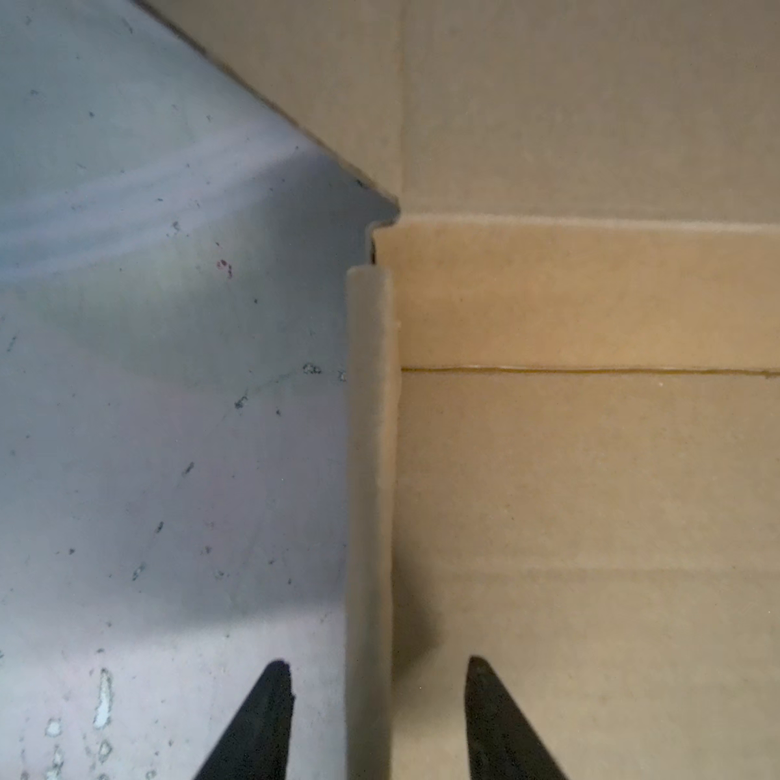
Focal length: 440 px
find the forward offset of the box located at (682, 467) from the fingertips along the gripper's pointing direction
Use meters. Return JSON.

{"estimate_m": 0.053}

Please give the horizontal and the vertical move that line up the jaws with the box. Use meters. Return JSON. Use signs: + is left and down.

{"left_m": -0.098, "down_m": -0.016}

